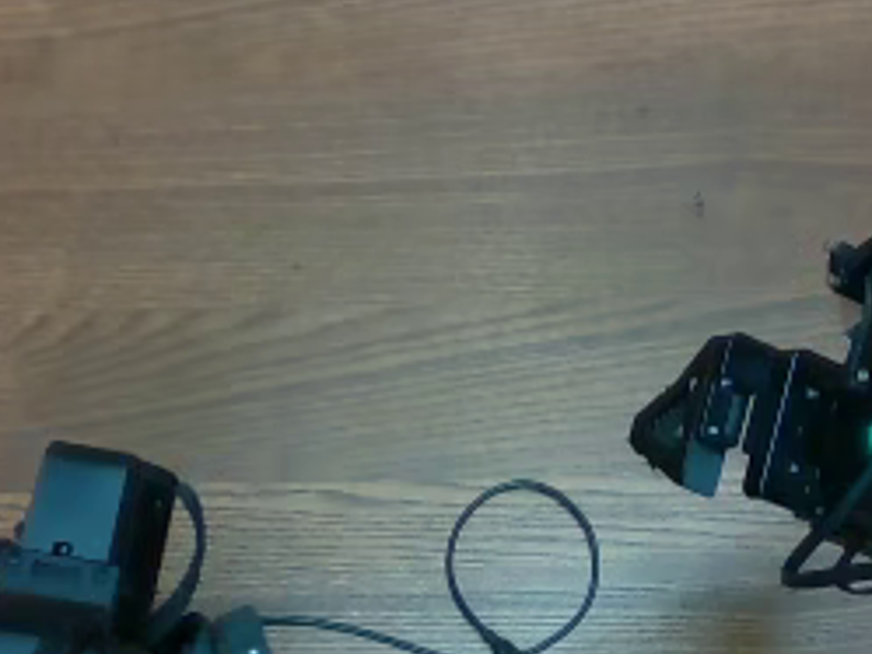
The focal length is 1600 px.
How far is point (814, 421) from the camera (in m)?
0.657
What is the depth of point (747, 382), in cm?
66.7
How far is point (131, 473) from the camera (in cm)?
65.5
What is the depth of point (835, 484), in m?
0.651
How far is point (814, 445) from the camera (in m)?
0.657
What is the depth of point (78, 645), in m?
0.574
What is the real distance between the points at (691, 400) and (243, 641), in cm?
24.7
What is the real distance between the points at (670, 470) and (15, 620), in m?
0.277
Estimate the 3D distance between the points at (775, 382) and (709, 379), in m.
0.027
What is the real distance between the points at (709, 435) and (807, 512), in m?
0.051
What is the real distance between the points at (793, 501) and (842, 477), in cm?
2.2
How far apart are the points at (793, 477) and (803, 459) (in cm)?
0.9
